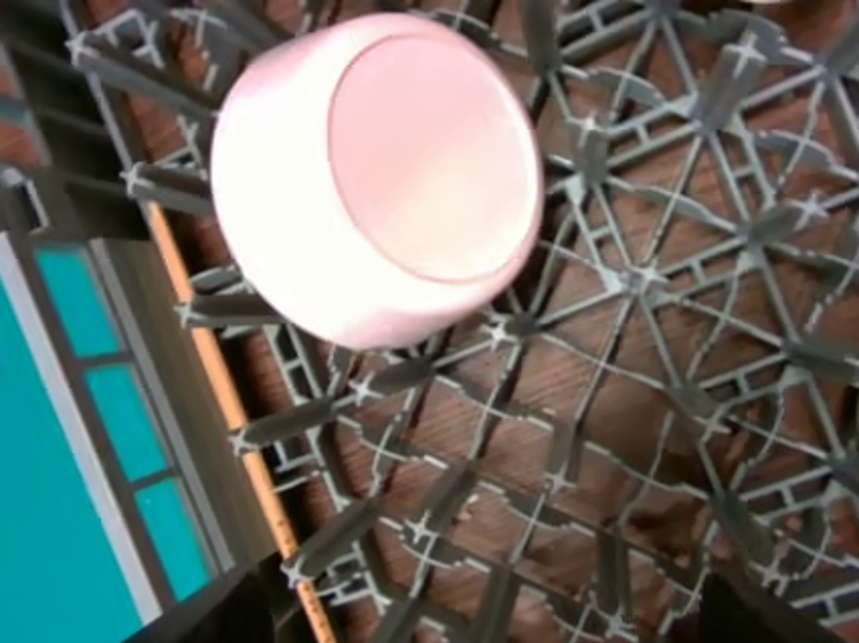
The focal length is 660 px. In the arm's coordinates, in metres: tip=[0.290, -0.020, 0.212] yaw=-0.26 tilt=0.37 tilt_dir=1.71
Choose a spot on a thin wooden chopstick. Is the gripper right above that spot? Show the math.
Thin wooden chopstick: at (227, 405)
Going straight down, the gripper lands at: (555, 394)
Gap right in the image ≈ -0.155 m
Gap up in the image ≈ -0.006 m
Image right, in the arm's axes = (cos(yaw), sin(yaw)) = (cos(-0.26), sin(-0.26)) = (0.966, -0.257)
Image up, in the arm's axes = (-sin(yaw), cos(yaw)) = (0.257, 0.966)
Move = gap right · image right + gap up · image up = -0.155 · (0.966, -0.257) + (-0.006) · (0.257, 0.966) = (-0.151, 0.034) m
Target = tip + move = (0.290, -0.020) + (-0.151, 0.034) = (0.139, 0.014) m
Length of the move = √((-0.151)² + 0.034²) = 0.155 m
Lined up (within 0.02 m)? 0.155 ≥ 0.02, so no
